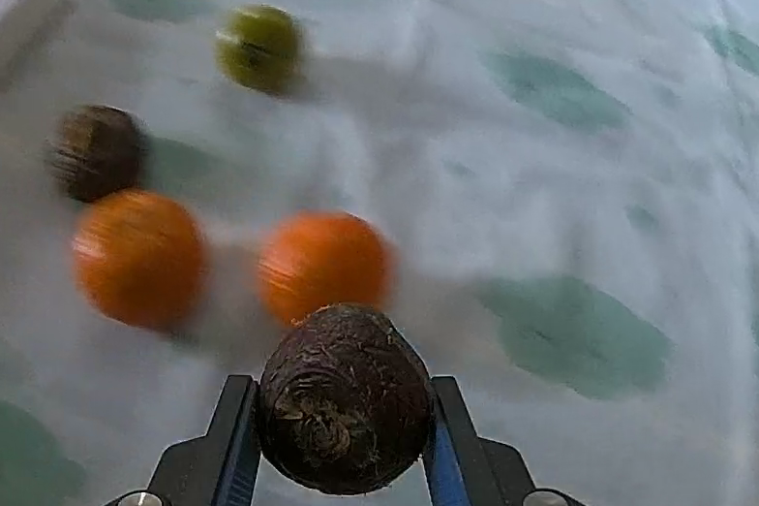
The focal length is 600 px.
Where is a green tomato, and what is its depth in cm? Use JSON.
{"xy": [259, 47], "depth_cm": 22.8}
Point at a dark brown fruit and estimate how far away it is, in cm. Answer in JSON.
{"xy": [97, 151], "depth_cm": 20.1}
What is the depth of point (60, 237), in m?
0.205
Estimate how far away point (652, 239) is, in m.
0.215
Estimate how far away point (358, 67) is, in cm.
26.0
